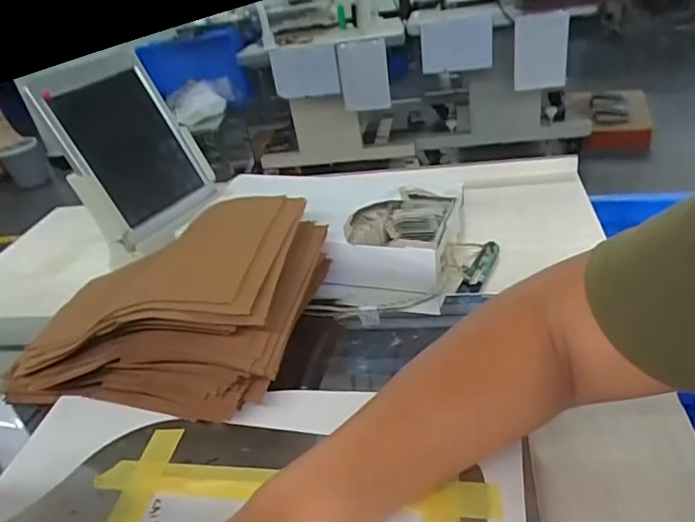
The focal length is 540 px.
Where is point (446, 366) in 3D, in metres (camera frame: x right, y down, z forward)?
(0.060, 0.064, 0.326)

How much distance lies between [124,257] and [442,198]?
1.275 ft

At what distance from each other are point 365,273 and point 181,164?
1.016 feet

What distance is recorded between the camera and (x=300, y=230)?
1.728ft

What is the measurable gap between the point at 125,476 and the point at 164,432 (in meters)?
0.041

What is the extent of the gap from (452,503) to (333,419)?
110 millimetres

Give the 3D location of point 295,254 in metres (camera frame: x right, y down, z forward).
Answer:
(-0.048, -0.006, 0.497)

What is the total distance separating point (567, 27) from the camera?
2446 mm

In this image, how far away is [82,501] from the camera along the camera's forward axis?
38.3 centimetres

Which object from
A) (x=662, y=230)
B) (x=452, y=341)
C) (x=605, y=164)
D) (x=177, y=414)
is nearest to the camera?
(x=662, y=230)

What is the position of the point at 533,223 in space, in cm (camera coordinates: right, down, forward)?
(24.4, -4.9, 70.7)

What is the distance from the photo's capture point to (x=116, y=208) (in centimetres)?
63.1

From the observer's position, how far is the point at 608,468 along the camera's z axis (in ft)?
1.188

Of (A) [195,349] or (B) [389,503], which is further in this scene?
(A) [195,349]

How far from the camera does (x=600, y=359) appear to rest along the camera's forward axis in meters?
0.319

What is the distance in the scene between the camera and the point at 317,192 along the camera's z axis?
73.5cm

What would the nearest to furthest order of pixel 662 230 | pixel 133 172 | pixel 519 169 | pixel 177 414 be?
pixel 662 230 → pixel 177 414 → pixel 133 172 → pixel 519 169

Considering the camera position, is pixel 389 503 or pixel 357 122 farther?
pixel 357 122

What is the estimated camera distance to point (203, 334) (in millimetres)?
415

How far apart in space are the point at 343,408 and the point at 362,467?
0.111 meters

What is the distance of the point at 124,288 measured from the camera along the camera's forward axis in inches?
22.98

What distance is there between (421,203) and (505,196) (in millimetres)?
167

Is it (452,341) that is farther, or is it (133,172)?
(133,172)
